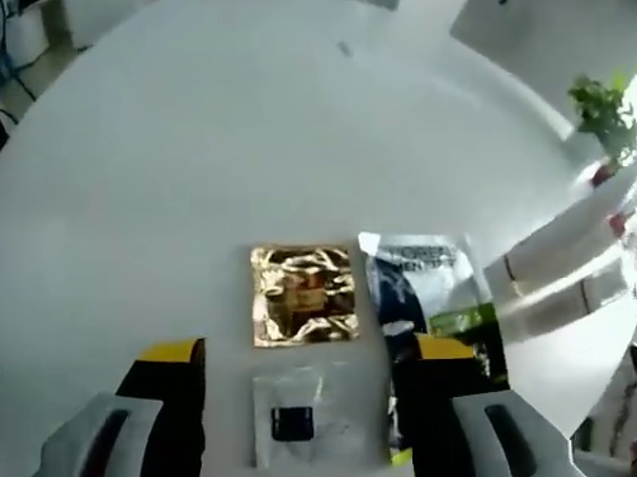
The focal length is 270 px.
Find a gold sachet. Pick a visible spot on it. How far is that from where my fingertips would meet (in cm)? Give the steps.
Where the fingertips would meet: at (290, 328), depth ~ 12.4 cm
Gold sachet: at (302, 283), depth ~ 16.0 cm
Forward = object depth - fingertip depth = 16.0 - 12.4 = 3.6 cm
Right of the fingertips ~ 0.7 cm
Down from the fingertips ~ -1.5 cm
Straight-line distance = sqrt(forward**2 + right**2 + down**2) = sqrt(3.6**2 + 0.7**2 + (-1.5)**2) = 4.0 cm
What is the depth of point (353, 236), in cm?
18.4
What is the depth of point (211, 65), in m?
0.267
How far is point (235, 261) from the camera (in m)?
0.160
